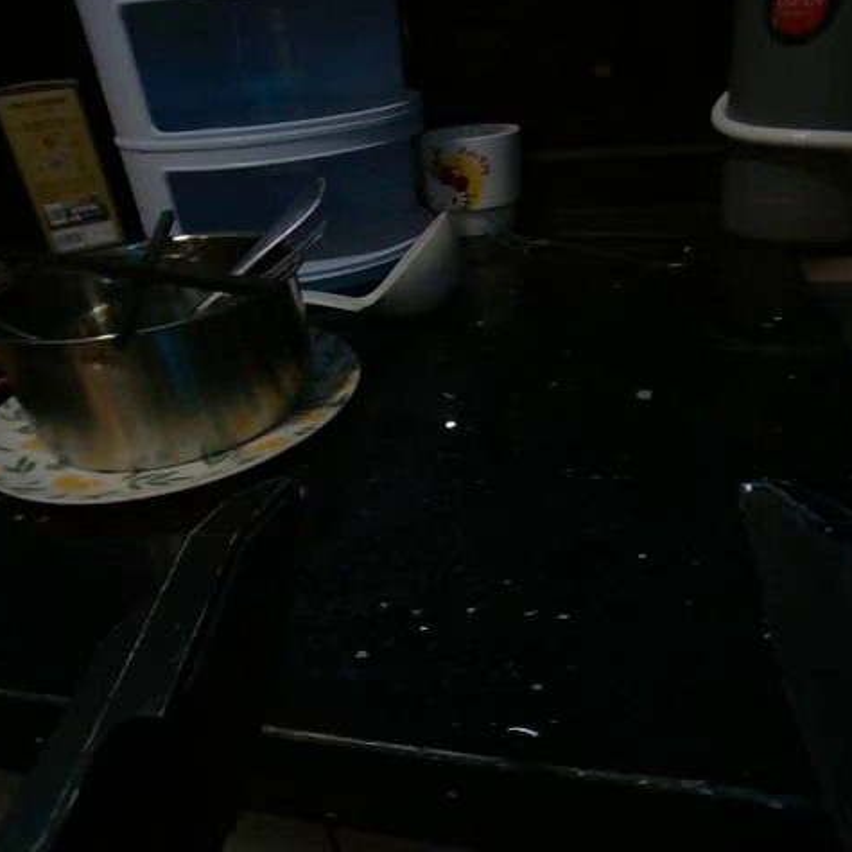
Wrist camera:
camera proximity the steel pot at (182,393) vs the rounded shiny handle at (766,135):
steel pot
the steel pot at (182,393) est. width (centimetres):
8.5
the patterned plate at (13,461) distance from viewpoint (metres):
0.338
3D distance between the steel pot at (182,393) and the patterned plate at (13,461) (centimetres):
9.7
